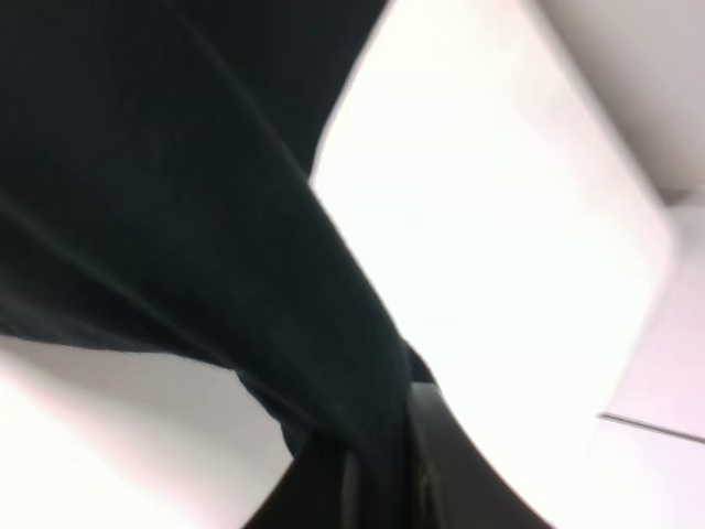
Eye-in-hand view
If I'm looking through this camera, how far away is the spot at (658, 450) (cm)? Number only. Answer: 50.3
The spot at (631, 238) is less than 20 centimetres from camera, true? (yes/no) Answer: no
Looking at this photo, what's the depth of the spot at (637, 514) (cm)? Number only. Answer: 50.2
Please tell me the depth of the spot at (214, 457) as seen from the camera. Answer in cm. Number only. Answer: 33.3
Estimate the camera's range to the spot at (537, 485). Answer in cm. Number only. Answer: 46.3
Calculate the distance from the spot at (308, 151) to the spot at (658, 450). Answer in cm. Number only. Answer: 35.3
